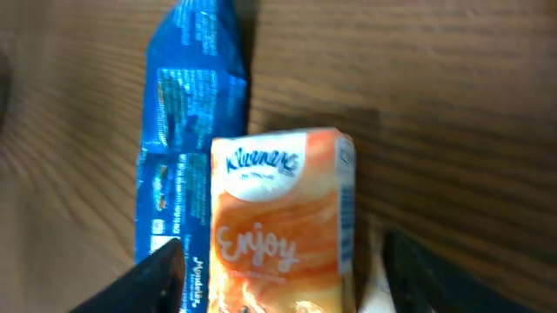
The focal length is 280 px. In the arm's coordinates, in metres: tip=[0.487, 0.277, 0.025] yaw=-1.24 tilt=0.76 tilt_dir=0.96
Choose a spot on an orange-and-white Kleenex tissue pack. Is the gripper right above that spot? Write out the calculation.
Orange-and-white Kleenex tissue pack: pixel (283, 177)
Spot straight below the gripper: (275, 258)
Error right in the picture: about 0.004 m
Error up in the picture: about 0.027 m
Picture right, in the arm's axes = (cos(yaw), sin(yaw)) = (cos(-1.24), sin(-1.24)) = (0.325, -0.946)
Picture up, in the arm's axes = (-sin(yaw), cos(yaw)) = (0.946, 0.325)
Move = error right * picture right + error up * picture up = 0.004 * (0.325, -0.946) + 0.027 * (0.946, 0.325) = (0.027, 0.005) m
New position = tip + move = (0.487, 0.277) + (0.027, 0.005) = (0.514, 0.282) m
Length of the move = sqrt(0.027^2 + 0.005^2) = 0.027 m
Lined up (within 0.02 m)? 0.027 >= 0.02, so no
